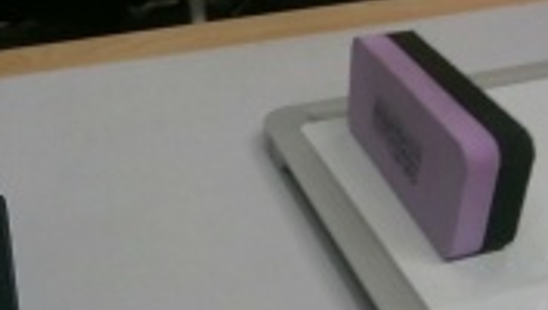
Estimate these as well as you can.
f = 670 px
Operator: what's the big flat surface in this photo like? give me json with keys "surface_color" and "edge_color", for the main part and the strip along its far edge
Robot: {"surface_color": "light grey", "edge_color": "tan"}
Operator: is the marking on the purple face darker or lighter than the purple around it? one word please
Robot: darker
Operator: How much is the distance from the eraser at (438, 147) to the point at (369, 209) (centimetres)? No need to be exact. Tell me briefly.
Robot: 5cm
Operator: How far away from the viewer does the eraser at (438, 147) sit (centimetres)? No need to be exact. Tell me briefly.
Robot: It's about 24cm away.
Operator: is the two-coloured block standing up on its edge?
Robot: yes, it's standing up on one of its narrow edges.
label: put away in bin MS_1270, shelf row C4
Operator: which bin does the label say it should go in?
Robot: it should go in bin MS_1270.
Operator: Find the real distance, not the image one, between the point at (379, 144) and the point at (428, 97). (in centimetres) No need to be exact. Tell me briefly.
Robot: It's about 5cm.
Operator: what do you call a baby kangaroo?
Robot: a baby kangaroo is called a joey.
